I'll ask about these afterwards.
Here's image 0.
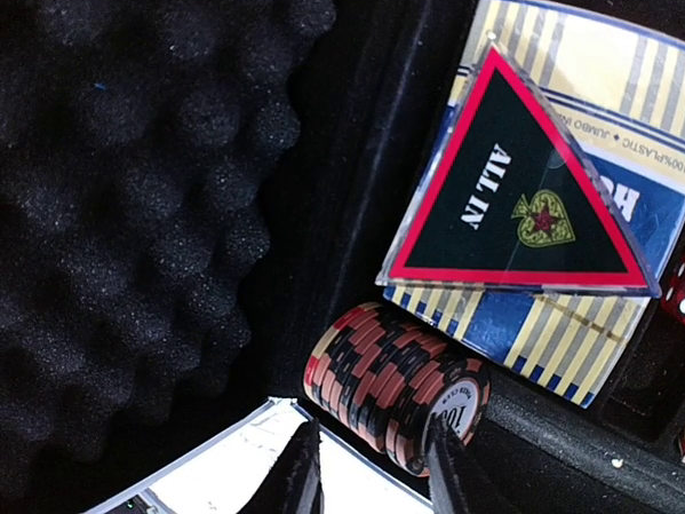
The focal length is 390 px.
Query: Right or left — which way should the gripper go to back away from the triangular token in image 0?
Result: left
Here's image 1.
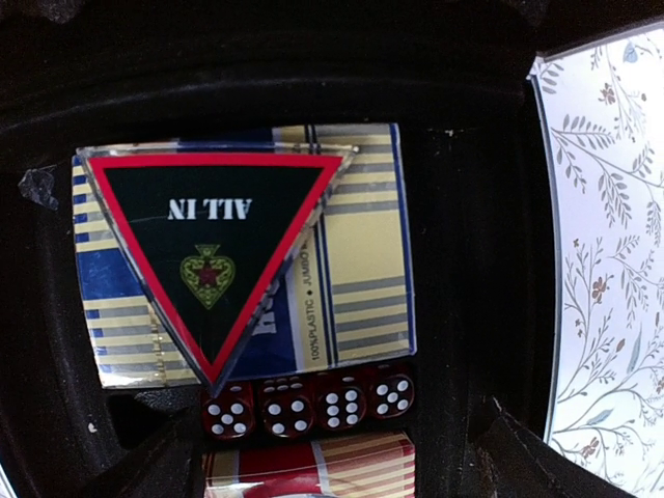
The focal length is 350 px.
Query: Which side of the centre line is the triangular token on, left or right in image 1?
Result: left
